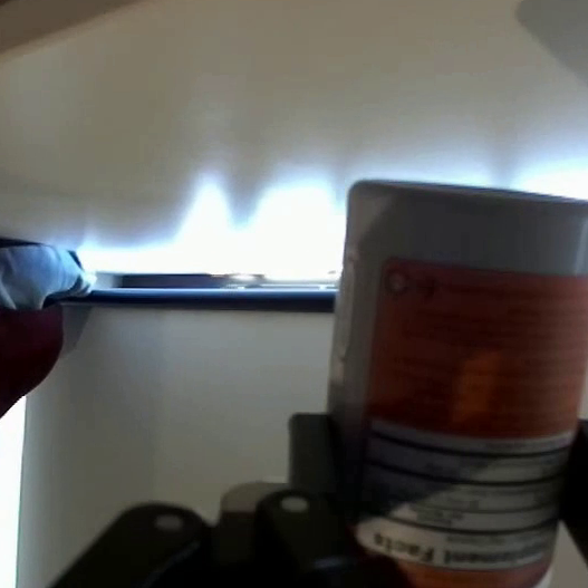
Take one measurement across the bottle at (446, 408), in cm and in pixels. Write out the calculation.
True size ≈ 4.7 cm
Opposite edges: (328, 394), (578, 424)
Apparent size = √((578 - 328)² + (424 - 394)²) = 252 px
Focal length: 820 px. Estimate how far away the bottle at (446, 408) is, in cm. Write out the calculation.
Depth = focal length × true size / apparent size = 820 × 4.7 / 252 = 15.3 cm
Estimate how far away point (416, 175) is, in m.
0.373
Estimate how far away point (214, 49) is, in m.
0.238
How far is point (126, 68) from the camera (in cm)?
25.9
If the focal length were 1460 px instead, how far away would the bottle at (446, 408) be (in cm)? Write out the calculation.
Depth = focal length × true size / apparent size = 1460 × 4.7 / 252 = 27.2 cm
